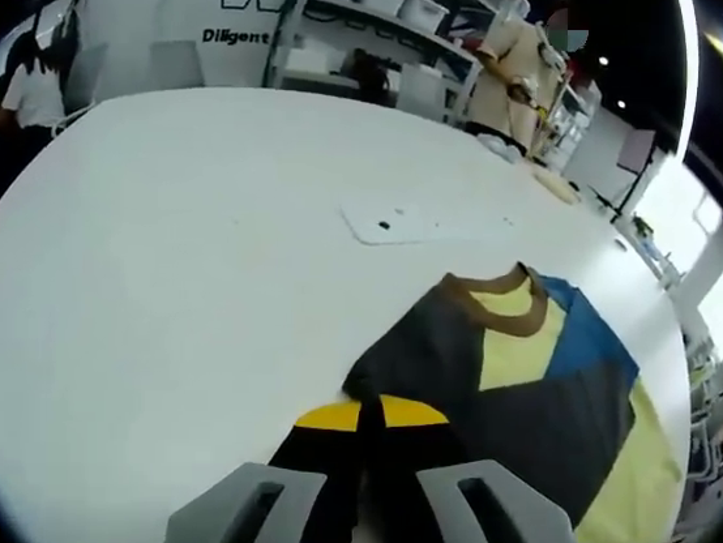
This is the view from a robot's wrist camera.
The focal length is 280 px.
> What's the depth of the flat white sheet at (424, 219) in this frame?
a: 17 centimeters
b: 27 centimeters
b: 27 centimeters
> What's the depth of the white table at (176, 249) in this frame?
a: 23 centimeters
b: 15 centimeters
b: 15 centimeters
> What's the depth of the brown collar at (500, 306) in this frame?
a: 20 centimeters
b: 37 centimeters
c: 68 centimeters
a: 20 centimeters
> What's the depth of point (505, 172) in this frame?
a: 44 centimeters
b: 90 centimeters
c: 128 centimeters
d: 63 centimeters
d: 63 centimeters
> What's the depth of the garment at (529, 380) in this frame?
a: 23 centimeters
b: 16 centimeters
b: 16 centimeters
> What's the depth of point (256, 264) in this frame?
a: 4 centimeters
b: 8 centimeters
c: 2 centimeters
d: 17 centimeters
d: 17 centimeters
> At what distance from the camera does point (227, 122) appear?
a: 49 centimeters
b: 22 centimeters
c: 15 centimeters
d: 33 centimeters
d: 33 centimeters
